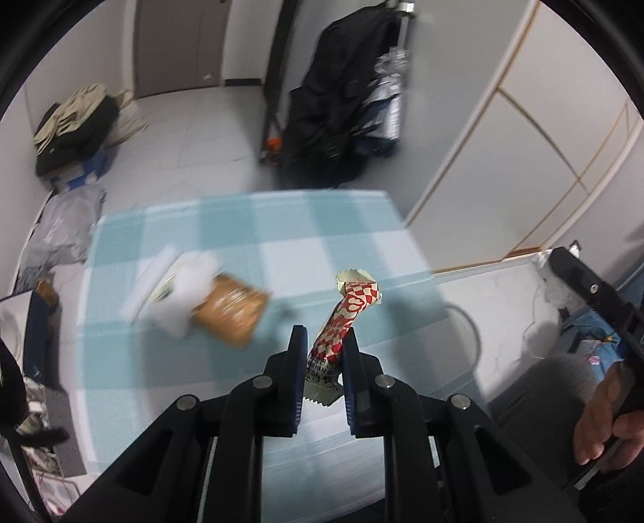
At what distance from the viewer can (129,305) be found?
168 mm

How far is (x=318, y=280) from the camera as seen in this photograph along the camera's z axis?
9.20 inches

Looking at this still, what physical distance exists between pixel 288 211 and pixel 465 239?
1.556 ft

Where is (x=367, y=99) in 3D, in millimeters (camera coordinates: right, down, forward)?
(68, -257, 296)

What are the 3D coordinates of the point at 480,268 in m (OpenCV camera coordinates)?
(0.596, -0.021, 0.790)

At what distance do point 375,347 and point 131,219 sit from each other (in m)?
0.289

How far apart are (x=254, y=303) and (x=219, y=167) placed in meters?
0.839

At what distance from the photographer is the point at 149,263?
0.196 metres

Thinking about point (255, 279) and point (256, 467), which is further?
point (255, 279)

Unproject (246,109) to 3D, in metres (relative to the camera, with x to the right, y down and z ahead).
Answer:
(-0.440, -0.970, 1.177)

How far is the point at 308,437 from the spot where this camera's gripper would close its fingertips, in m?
0.094

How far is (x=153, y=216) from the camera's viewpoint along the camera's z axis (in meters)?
0.222

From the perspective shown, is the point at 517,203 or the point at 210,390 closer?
the point at 210,390

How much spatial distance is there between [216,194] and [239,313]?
70.0 centimetres

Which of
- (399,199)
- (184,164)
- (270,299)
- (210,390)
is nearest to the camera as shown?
(210,390)

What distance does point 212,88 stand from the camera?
4.410 ft

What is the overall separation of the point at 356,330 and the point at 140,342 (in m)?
0.190

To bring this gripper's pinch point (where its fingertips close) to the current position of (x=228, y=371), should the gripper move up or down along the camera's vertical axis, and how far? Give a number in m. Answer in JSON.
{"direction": "down", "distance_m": 0.040}

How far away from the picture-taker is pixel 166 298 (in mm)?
164

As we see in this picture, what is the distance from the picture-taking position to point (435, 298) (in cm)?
25.7

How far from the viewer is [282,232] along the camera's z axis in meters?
0.252

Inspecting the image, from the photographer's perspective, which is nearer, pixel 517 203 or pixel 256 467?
pixel 256 467

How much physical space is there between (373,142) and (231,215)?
0.804 ft

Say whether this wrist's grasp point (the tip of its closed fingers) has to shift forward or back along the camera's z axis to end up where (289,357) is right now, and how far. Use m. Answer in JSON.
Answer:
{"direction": "back", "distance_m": 0.041}

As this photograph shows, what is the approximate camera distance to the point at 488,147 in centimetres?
28.1

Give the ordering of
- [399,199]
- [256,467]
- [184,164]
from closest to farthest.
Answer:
1. [256,467]
2. [399,199]
3. [184,164]

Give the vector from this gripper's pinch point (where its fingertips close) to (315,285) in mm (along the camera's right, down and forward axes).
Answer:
(-5, -24, 99)
